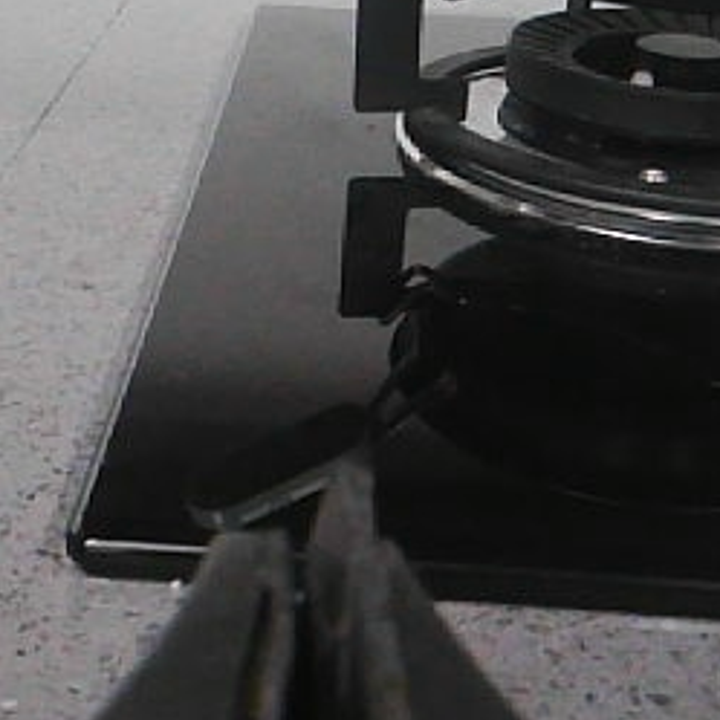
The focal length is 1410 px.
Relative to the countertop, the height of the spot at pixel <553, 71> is 38 mm.
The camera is 151 mm above the countertop.
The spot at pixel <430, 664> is 89 mm above the countertop.
